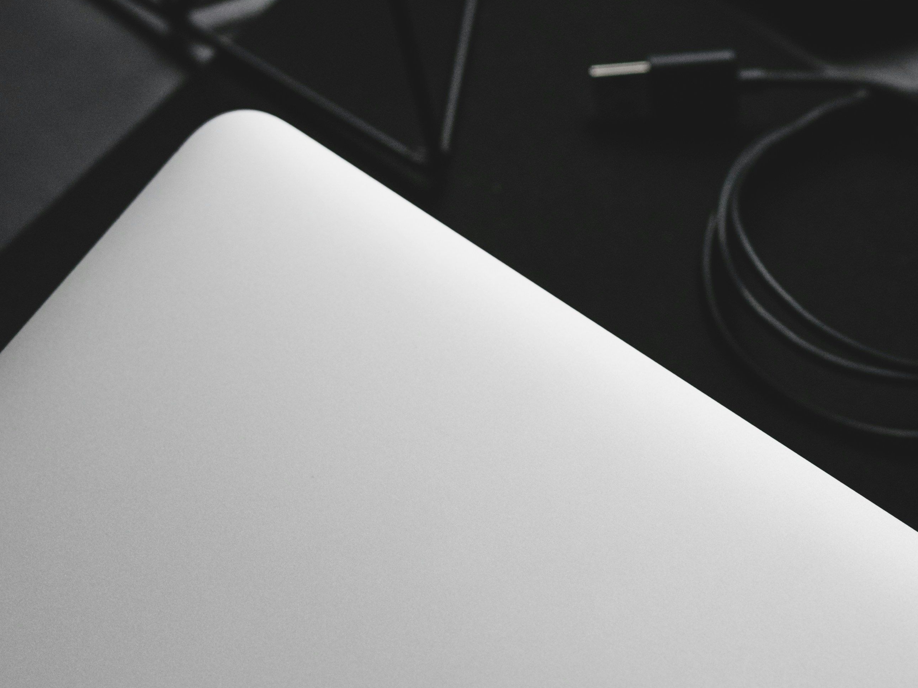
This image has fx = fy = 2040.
- At what distance from the camera does the cable connector tip seen at (668, 89) appear in centimeters?
- 48.3 cm.
- Looking at this photo, is the spot at pixel (643, 547) or the spot at pixel (338, 114) farther from where the picture was taken?
- The spot at pixel (338, 114).
- how far away is the spot at pixel (37, 561) from the camera in this shot
Measure in centimeters.
- 35.9 cm.
- How far away from the viewer does the spot at pixel (823, 197) sit in centimeters?
- 48.1 cm.
